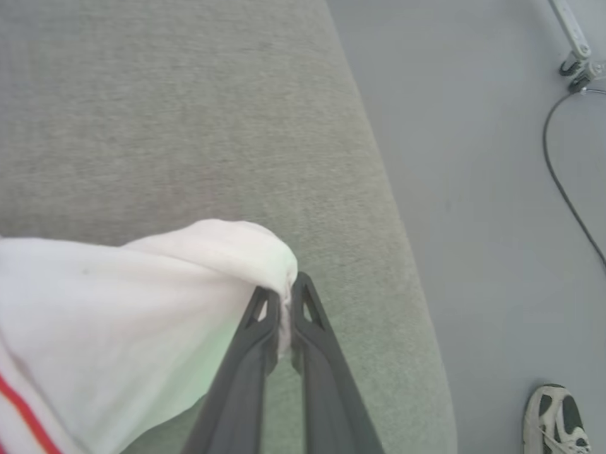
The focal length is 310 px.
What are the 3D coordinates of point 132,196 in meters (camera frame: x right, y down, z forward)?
(-0.077, -0.014, 0.135)

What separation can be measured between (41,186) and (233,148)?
0.09 m

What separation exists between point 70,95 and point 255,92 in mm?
93

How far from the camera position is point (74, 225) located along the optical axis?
0.404 feet

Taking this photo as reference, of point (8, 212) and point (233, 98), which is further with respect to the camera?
point (233, 98)

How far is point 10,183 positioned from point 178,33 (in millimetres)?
117

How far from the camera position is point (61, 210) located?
0.12 meters

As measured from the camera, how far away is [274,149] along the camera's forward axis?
0.17 meters

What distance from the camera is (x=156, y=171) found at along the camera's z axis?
14.2 cm

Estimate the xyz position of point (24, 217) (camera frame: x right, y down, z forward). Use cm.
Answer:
(-11.5, -0.4, 11.7)

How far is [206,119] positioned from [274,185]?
50 mm

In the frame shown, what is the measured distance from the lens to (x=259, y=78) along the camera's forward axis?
7.03 inches

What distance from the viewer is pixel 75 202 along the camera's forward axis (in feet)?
0.41

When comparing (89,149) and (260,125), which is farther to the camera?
(260,125)

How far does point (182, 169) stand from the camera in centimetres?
14.7

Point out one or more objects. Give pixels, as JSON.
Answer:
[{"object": "shoe", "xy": [555, 416]}, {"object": "floor", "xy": [476, 157]}, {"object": "white sleeve", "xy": [129, 296]}]

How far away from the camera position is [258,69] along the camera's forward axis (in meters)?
0.18
